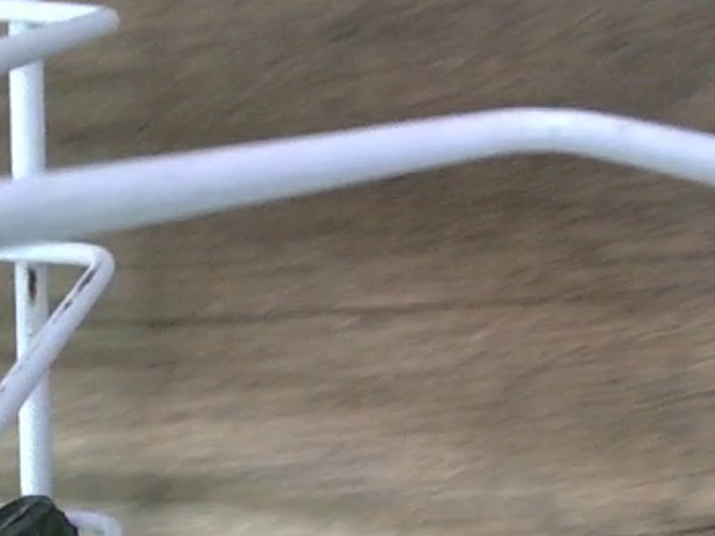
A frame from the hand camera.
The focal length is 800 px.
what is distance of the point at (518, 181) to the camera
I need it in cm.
11.2 cm
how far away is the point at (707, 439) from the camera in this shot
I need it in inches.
4.6 in
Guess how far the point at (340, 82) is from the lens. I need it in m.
0.112 m
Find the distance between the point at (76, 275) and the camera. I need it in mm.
119 mm
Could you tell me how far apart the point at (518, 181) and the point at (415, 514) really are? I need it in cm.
5.3 cm
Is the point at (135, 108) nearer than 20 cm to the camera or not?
Yes
